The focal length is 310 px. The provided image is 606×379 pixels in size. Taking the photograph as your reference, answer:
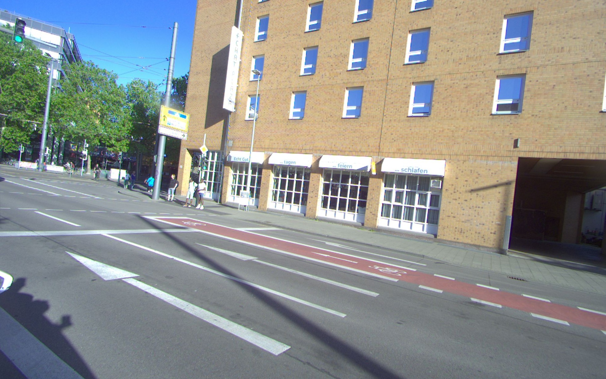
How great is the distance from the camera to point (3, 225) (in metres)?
7.09

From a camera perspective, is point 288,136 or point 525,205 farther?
point 525,205

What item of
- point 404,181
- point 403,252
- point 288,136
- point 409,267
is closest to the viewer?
point 409,267

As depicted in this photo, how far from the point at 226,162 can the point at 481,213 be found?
16986 mm

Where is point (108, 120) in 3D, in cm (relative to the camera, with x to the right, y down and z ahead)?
(-3580, -1371, 5701)

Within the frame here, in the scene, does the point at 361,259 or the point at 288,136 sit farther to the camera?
the point at 288,136

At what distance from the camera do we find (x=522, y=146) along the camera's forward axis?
1394 centimetres

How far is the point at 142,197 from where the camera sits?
70.1ft

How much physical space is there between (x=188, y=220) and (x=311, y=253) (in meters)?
6.27

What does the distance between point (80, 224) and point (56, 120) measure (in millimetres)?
58265

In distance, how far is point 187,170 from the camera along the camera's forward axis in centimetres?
2633

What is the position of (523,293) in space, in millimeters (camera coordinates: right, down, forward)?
(5293, 2222, 7530)

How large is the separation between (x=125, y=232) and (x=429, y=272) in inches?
329

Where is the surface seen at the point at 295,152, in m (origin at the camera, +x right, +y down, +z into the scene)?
(-0.55, -2.82, 20.19)

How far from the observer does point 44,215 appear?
9212mm

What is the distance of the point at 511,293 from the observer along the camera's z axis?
7301mm

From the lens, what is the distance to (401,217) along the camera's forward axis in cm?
1671

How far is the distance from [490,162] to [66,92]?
69.6 m

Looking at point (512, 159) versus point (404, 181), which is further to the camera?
point (404, 181)

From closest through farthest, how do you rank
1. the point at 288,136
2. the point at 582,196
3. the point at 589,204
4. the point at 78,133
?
the point at 288,136 → the point at 582,196 → the point at 589,204 → the point at 78,133

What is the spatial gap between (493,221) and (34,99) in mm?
60727

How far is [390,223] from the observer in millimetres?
17070

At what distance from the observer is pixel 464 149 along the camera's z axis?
15163mm
